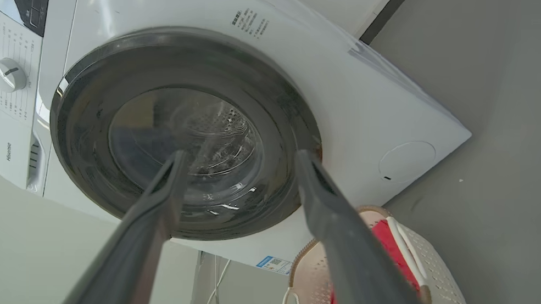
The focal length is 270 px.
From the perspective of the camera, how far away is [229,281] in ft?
4.108

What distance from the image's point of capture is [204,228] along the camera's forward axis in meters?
0.621

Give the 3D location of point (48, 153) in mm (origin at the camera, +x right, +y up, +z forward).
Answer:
(-444, -4, 490)

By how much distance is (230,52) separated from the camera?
1.165ft

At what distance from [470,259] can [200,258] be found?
1.305 meters

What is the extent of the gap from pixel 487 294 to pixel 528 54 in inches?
17.32

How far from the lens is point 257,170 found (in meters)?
0.555

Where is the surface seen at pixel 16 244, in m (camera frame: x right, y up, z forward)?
(-1.116, -0.414, 1.062)

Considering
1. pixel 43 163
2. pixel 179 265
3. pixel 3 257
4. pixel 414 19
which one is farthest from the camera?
pixel 179 265

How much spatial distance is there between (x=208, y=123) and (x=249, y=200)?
18.6cm

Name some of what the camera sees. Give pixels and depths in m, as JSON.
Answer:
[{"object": "door", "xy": [86, 129], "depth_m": 0.436}]

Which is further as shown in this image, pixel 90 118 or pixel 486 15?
pixel 486 15

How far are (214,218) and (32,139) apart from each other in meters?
0.401

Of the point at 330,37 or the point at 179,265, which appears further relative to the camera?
the point at 179,265

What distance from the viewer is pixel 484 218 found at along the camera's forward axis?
1.669 feet

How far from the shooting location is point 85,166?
48.4 centimetres

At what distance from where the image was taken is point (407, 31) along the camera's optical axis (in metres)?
0.862

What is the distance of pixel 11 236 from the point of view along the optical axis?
1.072 meters
